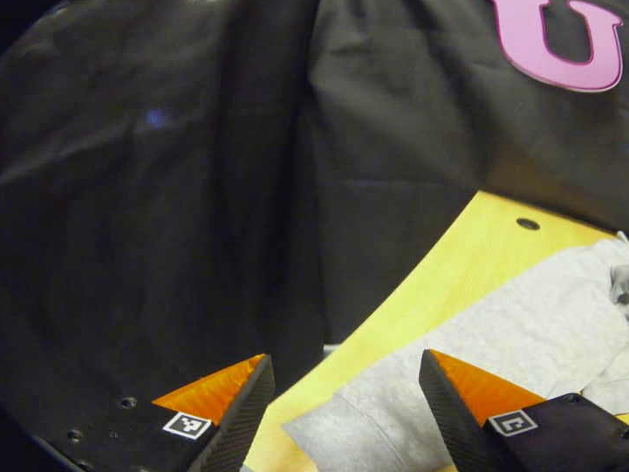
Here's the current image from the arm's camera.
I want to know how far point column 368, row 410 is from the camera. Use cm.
I'd estimate 16.4 centimeters.

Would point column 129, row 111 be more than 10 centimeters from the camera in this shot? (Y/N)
Y

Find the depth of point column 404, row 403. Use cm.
16.5 centimeters, roughly.

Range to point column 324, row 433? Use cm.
Point column 324, row 433 sits about 15.2 centimeters away.

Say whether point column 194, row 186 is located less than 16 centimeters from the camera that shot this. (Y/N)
N

